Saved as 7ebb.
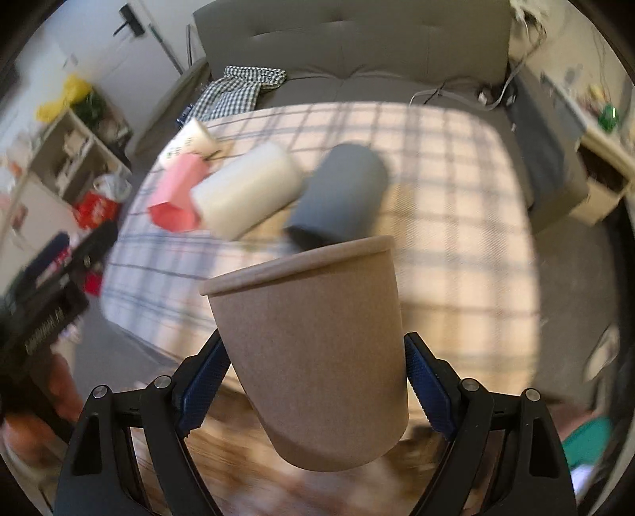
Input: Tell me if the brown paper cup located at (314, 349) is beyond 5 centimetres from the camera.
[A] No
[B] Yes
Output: [B] Yes
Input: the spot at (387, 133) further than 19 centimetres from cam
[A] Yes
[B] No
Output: [A] Yes
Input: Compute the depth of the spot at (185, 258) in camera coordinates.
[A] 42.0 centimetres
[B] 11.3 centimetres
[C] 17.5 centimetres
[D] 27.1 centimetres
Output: [D] 27.1 centimetres
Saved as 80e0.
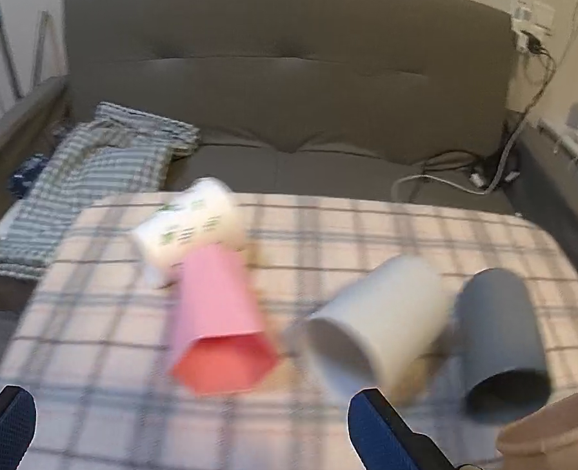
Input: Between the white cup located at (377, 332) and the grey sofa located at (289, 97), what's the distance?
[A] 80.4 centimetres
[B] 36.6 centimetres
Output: [A] 80.4 centimetres
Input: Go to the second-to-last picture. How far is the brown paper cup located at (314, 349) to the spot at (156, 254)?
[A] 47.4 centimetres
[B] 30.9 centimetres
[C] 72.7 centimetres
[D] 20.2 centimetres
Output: [B] 30.9 centimetres
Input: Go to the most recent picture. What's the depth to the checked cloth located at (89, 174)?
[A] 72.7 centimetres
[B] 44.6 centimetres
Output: [A] 72.7 centimetres
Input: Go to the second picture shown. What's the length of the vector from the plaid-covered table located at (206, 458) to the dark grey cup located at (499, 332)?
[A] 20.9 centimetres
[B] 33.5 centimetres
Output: [A] 20.9 centimetres
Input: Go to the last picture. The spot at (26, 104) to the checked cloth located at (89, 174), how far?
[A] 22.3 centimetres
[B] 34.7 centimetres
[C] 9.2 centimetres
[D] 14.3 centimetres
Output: [B] 34.7 centimetres
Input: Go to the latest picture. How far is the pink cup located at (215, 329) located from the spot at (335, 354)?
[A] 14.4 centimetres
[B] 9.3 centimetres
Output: [B] 9.3 centimetres
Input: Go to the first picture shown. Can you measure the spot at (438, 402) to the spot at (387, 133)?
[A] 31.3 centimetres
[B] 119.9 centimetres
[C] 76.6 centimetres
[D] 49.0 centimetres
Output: [A] 31.3 centimetres
